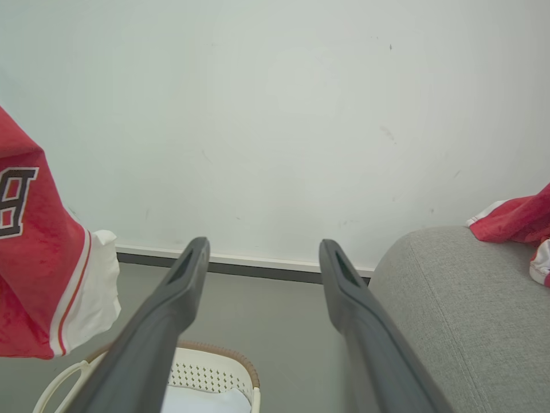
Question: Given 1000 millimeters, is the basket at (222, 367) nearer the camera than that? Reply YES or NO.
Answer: YES

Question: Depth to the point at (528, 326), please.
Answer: It's about 247 millimeters away.

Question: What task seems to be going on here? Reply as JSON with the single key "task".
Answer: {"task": "picking up clothes and putting them in a laundry basket"}

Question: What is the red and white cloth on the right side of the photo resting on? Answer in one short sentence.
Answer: It is resting on the grey upholstered piece of furniture.

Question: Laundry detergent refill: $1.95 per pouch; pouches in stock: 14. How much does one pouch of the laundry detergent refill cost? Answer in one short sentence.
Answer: One pouch costs $1.95.

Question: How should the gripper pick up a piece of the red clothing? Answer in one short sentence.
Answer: Pinch a fold of the fabric firmly and lift it slowly so it doesn't slip or snag.

